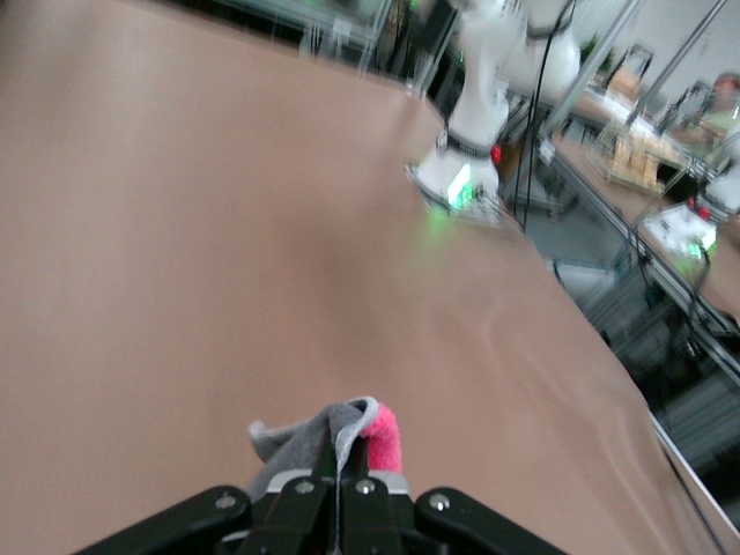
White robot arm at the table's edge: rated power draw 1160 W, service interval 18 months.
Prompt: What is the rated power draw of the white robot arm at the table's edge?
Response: Its rated power draw is 1160 W.

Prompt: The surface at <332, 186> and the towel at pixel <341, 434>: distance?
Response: ~830 mm

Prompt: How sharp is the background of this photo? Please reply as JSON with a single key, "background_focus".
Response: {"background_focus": "blurry"}

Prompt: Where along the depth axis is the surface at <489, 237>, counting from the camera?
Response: ~1034 mm

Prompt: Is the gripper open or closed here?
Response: The gripper is closed on a piece of cloth.

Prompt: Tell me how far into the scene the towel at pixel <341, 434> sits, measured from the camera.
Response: ~150 mm

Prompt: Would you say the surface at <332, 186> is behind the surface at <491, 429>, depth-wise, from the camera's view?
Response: yes

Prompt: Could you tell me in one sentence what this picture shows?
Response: A black gripper holds a grey and pink cloth over a large brown-covered table, with white robot arms and metal frames in the background.

